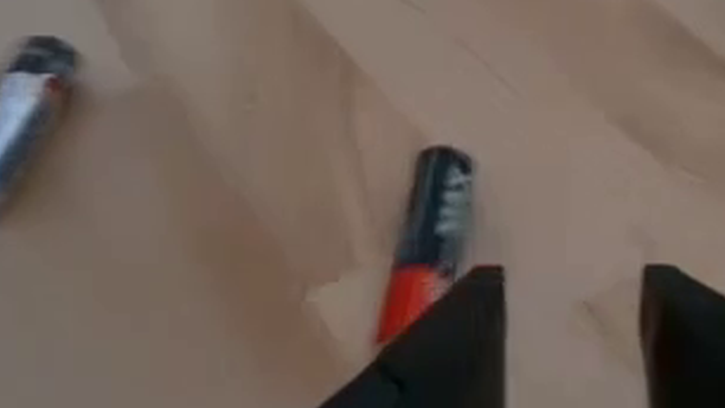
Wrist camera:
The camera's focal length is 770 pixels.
Could you estimate how far pixel [690, 262] is from the camera? Give it in centimetres. Round it.
Answer: around 17 cm
Could you estimate how far pixel [472, 357] is from the camera? Give it in centimetres. Round it.
Answer: around 7 cm
Could you estimate how far pixel [678, 58] is from the camera? Give it in centimetres. Round it.
Answer: around 21 cm
Could you estimate how far the batteries near [427, 236] is from the camera? Give it in centimetres. Round it.
Answer: around 16 cm
